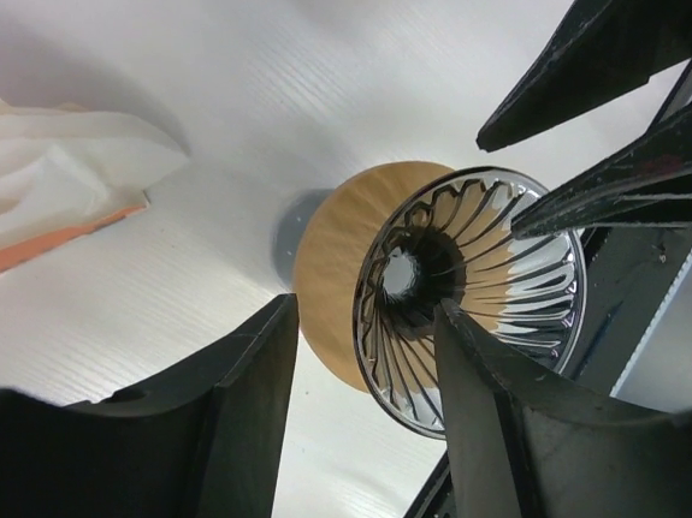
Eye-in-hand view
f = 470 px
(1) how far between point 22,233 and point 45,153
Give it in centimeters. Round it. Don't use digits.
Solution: Four centimetres.
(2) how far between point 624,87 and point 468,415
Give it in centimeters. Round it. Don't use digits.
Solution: Thirteen centimetres.
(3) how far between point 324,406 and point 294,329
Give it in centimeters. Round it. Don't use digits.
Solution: Twenty-five centimetres.
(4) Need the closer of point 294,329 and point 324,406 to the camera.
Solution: Point 294,329.
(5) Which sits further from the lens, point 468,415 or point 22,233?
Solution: Point 22,233.
